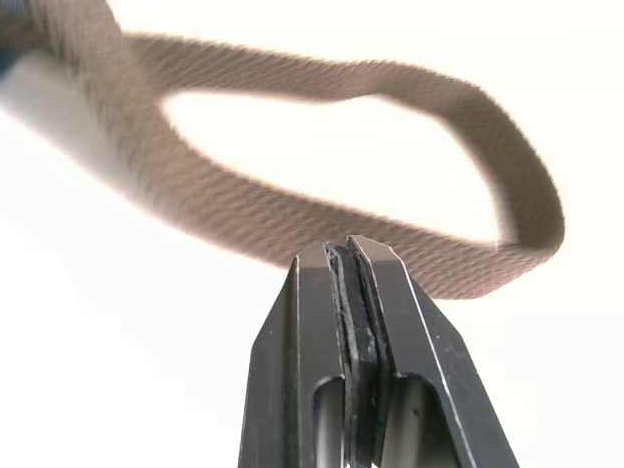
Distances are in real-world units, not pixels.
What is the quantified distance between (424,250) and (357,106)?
0.255 ft

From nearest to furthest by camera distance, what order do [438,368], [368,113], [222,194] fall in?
[438,368] → [222,194] → [368,113]

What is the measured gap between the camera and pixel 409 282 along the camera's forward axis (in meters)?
0.070

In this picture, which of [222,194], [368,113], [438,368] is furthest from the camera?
[368,113]

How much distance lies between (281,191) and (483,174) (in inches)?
4.06

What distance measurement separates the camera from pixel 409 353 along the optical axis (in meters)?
0.058

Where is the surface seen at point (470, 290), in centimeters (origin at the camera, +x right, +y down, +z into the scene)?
(5.5, 2.0, 13.6)

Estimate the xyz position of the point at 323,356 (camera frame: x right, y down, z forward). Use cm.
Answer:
(0.2, 1.8, 5.6)

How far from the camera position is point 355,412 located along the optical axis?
0.200 feet

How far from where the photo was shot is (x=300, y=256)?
0.075 m

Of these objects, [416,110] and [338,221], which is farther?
[416,110]

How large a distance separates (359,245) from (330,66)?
115 mm

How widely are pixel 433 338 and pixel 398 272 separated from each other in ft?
0.047

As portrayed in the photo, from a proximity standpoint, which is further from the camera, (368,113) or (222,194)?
(368,113)

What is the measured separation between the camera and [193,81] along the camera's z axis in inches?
5.85

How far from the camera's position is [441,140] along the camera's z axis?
0.608 ft

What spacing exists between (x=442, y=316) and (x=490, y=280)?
0.081 metres

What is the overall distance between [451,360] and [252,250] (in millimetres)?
83

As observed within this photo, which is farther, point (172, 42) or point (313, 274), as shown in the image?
point (172, 42)

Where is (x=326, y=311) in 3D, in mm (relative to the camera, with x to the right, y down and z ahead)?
(2, 12, 63)

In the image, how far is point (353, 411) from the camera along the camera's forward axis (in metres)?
0.061

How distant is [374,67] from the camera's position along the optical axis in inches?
6.85

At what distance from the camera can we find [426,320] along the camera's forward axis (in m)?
0.063
